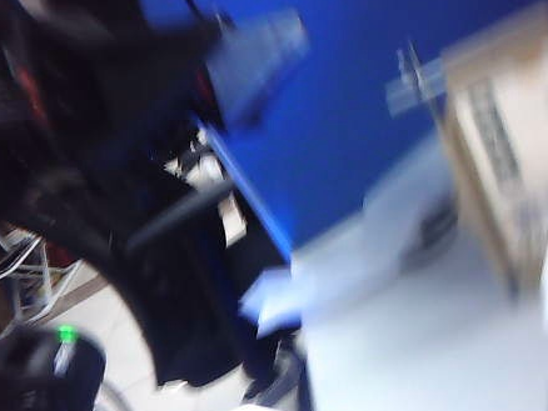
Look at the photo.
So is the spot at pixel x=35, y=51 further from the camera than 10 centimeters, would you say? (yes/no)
yes

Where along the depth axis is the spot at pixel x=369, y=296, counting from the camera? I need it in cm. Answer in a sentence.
The spot at pixel x=369, y=296 has a depth from the camera of 50.5 centimeters.

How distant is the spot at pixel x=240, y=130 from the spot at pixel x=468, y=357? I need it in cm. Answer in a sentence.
The estimated distance from the spot at pixel x=240, y=130 to the spot at pixel x=468, y=357 is 22.3 centimeters.

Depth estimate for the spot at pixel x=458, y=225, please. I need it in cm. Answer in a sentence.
Along the camera's viewing axis, the spot at pixel x=458, y=225 is 51.1 centimeters out.

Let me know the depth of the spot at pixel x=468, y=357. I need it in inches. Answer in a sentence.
The z-distance from the camera to the spot at pixel x=468, y=357 is 15.0 inches.

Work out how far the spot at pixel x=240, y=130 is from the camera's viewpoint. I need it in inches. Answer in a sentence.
Relative to the camera, the spot at pixel x=240, y=130 sits at a depth of 11.6 inches.

